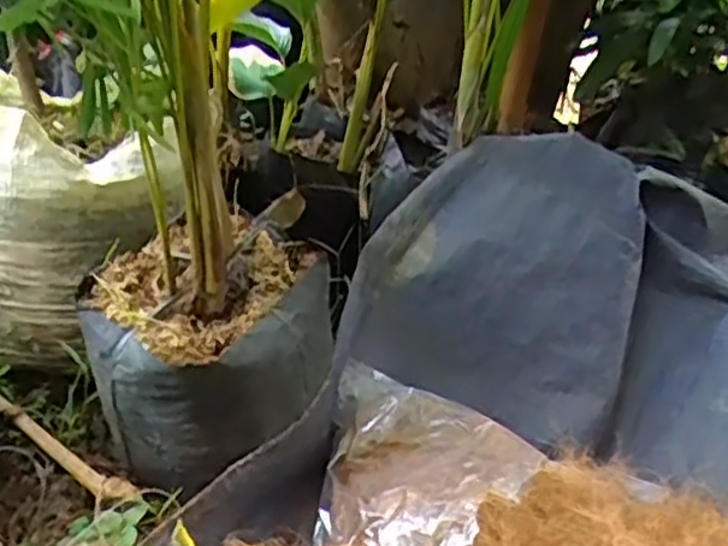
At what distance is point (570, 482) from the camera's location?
0.64 m

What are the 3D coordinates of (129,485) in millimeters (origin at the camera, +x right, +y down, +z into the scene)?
(-190, 172, 652)

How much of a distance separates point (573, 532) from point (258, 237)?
34.4 centimetres

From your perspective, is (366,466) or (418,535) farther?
(366,466)

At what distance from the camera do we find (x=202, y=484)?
2.077 feet

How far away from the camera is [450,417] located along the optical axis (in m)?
0.69

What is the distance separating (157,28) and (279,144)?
447mm

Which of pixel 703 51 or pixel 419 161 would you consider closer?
pixel 419 161

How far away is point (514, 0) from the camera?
913 millimetres

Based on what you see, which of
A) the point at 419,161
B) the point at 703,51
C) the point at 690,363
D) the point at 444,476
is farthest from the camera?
the point at 703,51

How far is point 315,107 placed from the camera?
1.17 meters

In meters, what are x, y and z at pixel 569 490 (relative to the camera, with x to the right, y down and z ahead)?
(0.159, 0.168, 0.631)

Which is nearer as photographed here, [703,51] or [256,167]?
[256,167]

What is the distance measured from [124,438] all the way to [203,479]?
0.07 meters

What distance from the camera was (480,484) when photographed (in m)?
0.60

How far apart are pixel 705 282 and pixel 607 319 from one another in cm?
11.2

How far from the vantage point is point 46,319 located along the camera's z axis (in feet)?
2.35

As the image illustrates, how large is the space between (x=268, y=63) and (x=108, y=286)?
0.42 m

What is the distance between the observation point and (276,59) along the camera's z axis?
3.098 feet

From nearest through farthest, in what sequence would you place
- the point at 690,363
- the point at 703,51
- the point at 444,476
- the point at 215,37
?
1. the point at 444,476
2. the point at 690,363
3. the point at 215,37
4. the point at 703,51

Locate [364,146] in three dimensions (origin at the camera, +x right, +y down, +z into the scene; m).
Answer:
(0.000, -0.159, 1.017)

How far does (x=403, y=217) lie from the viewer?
0.80 meters

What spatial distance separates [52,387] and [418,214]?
1.269 feet
